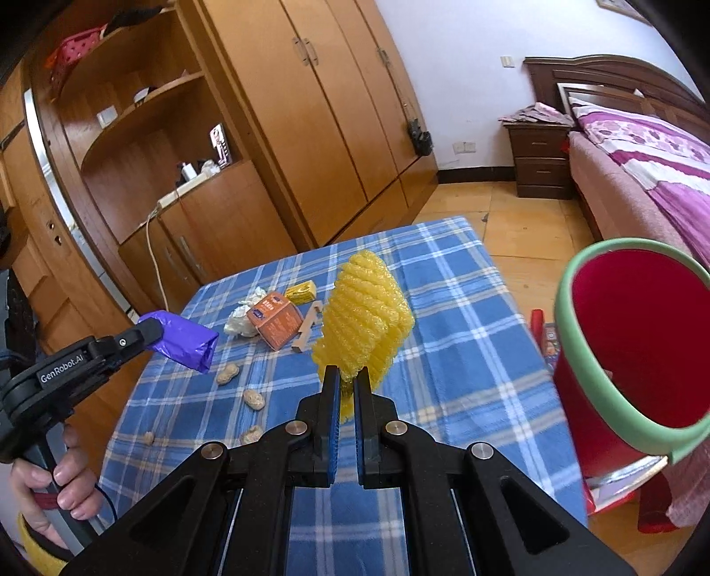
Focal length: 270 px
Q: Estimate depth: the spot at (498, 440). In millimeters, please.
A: 154 millimeters
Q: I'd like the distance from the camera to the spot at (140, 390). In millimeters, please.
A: 345 millimeters
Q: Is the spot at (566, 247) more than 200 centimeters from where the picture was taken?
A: no
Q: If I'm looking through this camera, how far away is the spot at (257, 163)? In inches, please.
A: 30.4 inches
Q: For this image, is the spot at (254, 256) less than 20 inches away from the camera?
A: no
